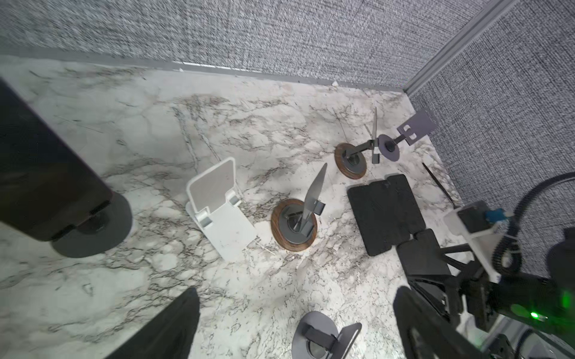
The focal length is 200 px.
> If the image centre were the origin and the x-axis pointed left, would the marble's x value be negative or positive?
Positive.
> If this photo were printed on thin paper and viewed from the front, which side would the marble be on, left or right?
Left.
